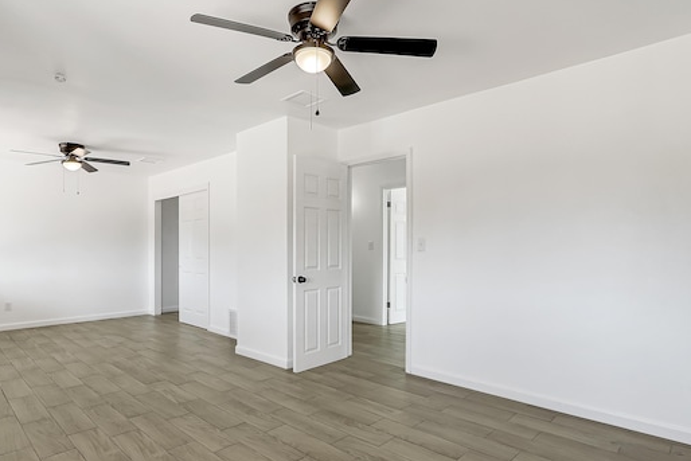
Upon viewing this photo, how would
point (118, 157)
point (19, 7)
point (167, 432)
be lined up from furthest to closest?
point (118, 157) → point (167, 432) → point (19, 7)

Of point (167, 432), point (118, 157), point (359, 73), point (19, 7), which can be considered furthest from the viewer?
point (118, 157)

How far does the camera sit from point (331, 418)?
9.54ft

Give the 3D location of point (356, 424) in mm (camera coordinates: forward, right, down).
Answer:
(2835, 75, 1382)

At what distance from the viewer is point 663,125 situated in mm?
2859

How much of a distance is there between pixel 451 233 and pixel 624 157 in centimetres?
134

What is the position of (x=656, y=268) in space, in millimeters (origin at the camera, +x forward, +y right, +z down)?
(2840, 2049, 257)

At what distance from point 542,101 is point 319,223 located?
7.31ft

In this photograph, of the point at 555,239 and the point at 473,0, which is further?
the point at 555,239

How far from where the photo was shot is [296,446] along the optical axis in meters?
2.48

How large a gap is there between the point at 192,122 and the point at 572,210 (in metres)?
3.62

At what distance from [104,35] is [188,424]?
2637mm

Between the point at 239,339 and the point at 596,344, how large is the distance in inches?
134

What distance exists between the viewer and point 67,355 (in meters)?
4.39

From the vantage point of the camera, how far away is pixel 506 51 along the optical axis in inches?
115

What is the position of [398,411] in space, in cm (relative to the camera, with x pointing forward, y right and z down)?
(306, 40, 139)

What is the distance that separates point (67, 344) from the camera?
4867 millimetres

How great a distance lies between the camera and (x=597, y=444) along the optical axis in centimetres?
266

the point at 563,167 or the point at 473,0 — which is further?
the point at 563,167

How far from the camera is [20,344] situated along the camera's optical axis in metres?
4.83

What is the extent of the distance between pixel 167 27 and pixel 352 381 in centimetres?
316

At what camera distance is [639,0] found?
7.83ft
